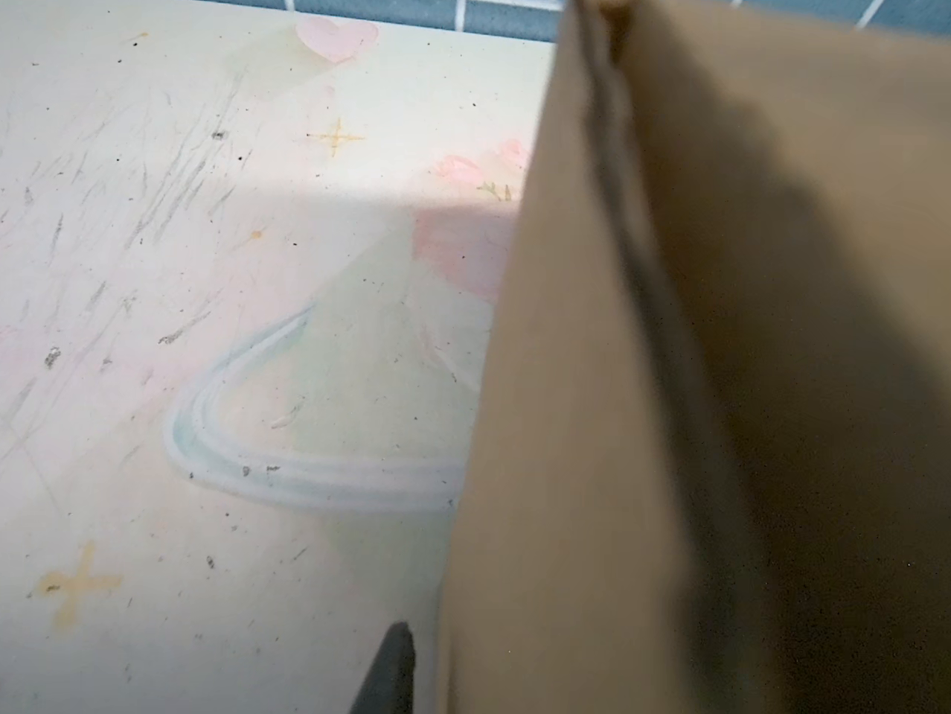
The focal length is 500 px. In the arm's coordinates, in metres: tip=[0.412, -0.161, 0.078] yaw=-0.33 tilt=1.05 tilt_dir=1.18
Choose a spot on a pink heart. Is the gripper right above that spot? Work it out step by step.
Pink heart: pixel (333, 39)
Where the gripper would land: (422, 668)
Gap right in the image ≈ -0.069 m
Gap up in the image ≈ 0.327 m
Image right, in the arm's axes = (cos(yaw), sin(yaw)) = (cos(-0.33), sin(-0.33)) = (0.946, -0.324)
Image up, in the arm's axes = (-sin(yaw), cos(yaw)) = (0.324, 0.946)
Move = gap right · image right + gap up · image up = -0.069 · (0.946, -0.324) + 0.327 · (0.324, 0.946) = (0.041, 0.332) m
Target = tip + move = (0.412, -0.161) + (0.041, 0.332) = (0.453, 0.171) m
Length of the move = √(0.041² + 0.332²) = 0.335 m
Lined up (within 0.02 m)? 0.335 ≥ 0.02, so no
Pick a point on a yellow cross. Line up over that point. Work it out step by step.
Yellow cross: pixel (55, 581)
Where the gripper would land: (422, 668)
Gap right in the image ≈ -0.117 m
Gap up in the image ≈ 0.022 m
Image right, in the arm's axes = (cos(yaw), sin(yaw)) = (cos(-0.33), sin(-0.33)) = (0.946, -0.324)
Image up, in the arm's axes = (-sin(yaw), cos(yaw)) = (0.324, 0.946)
Move = gap right · image right + gap up · image up = -0.117 · (0.946, -0.324) + 0.022 · (0.324, 0.946) = (-0.104, 0.059) m
Target = tip + move = (0.412, -0.161) + (-0.104, 0.059) = (0.308, -0.102) m
Length of the move = √((-0.104)² + 0.059²) = 0.120 m
Lined up to begin with (within 0.02 m)? 0.120 ≥ 0.02, so no
